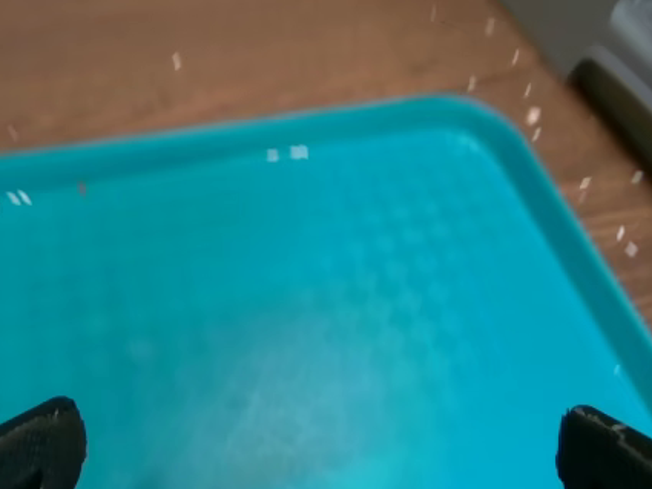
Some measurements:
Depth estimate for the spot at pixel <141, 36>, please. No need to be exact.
13 inches.
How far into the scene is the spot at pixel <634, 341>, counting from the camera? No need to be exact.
10 inches.
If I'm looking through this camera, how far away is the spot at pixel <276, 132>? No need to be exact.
12 inches.
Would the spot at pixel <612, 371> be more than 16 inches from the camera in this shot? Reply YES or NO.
NO.
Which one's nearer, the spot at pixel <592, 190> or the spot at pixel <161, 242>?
The spot at pixel <161, 242>.
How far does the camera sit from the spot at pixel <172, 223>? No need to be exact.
10 inches.
